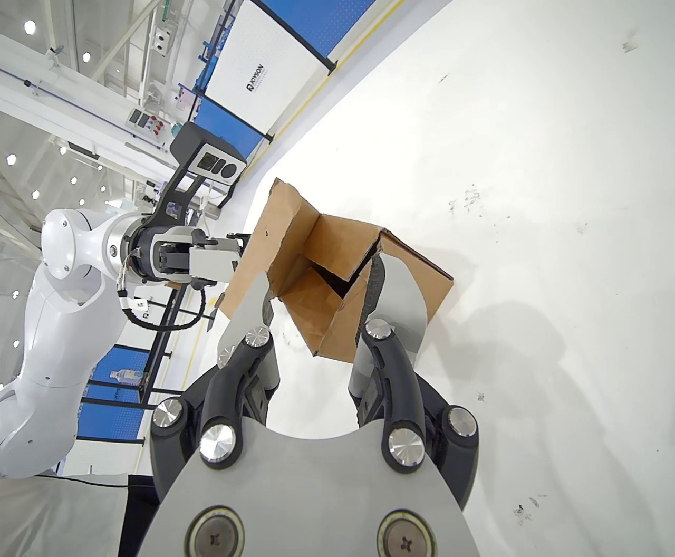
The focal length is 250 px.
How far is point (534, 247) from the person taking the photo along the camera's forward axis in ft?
0.461

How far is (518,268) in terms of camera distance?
0.474ft

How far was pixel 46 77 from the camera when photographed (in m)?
2.451

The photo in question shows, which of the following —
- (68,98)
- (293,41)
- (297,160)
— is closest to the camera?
(297,160)

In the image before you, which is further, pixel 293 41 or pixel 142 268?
pixel 293 41

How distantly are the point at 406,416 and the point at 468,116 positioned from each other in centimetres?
25.7

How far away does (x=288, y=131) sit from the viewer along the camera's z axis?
109.18 inches

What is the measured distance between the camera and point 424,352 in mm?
176

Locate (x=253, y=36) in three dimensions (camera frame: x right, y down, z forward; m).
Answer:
(-0.597, -2.209, 2.250)

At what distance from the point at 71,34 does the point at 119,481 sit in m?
4.644

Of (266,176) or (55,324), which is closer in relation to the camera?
(55,324)

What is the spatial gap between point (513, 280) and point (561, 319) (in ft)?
0.107

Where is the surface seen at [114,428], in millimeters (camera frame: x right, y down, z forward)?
(-2433, 1872, 2959)

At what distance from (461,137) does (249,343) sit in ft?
0.791

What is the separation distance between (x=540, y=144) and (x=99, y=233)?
37.0 cm

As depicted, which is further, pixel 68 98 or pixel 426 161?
pixel 68 98

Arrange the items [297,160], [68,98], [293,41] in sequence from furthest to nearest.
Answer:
[68,98]
[293,41]
[297,160]

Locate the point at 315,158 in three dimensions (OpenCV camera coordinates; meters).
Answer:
(-0.008, -0.211, 0.467)

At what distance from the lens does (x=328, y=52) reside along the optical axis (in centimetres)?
227.5

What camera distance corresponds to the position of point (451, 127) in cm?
22.3

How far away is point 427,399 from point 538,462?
0.316ft

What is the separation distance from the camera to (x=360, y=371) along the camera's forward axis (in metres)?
0.086

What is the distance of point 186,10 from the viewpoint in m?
2.853
